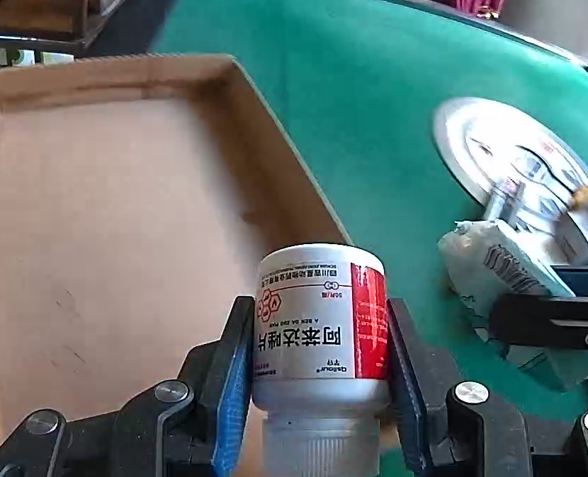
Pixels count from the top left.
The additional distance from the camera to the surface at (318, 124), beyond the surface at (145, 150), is 8 centimetres.
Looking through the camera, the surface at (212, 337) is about 22 centimetres away.
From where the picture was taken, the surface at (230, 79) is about 33 centimetres away.
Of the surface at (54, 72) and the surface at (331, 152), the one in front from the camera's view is the surface at (54, 72).
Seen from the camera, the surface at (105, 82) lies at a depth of 30 centimetres.
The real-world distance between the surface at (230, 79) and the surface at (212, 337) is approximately 21 centimetres.
